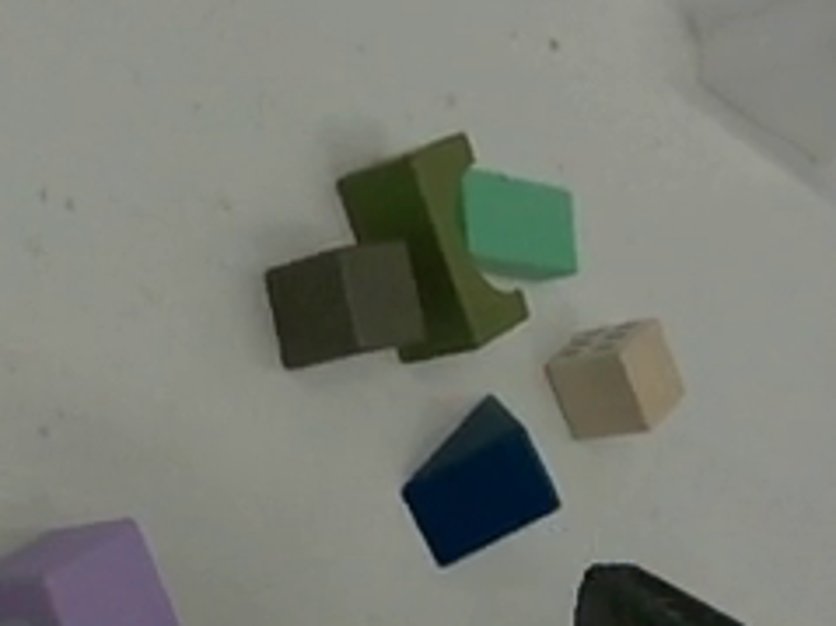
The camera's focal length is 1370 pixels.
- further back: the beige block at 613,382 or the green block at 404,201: The beige block.
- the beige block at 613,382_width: 3.9 cm.
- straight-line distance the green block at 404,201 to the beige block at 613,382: 10.9 cm.
